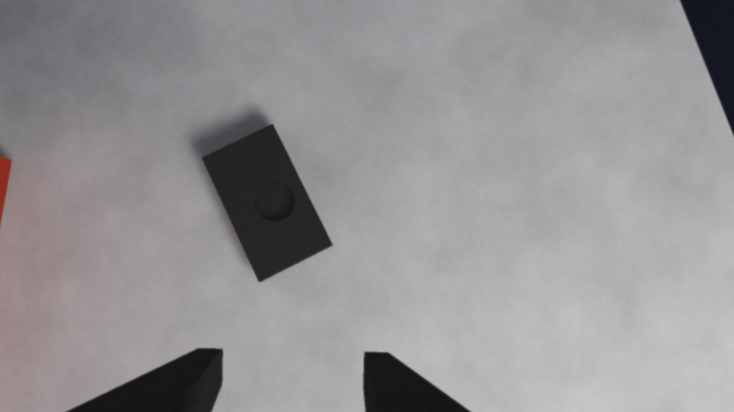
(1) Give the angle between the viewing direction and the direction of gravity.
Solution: 7 deg
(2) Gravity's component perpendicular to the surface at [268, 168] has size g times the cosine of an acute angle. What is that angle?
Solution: 0 deg
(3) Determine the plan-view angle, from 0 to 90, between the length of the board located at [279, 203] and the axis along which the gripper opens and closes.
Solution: 62 deg
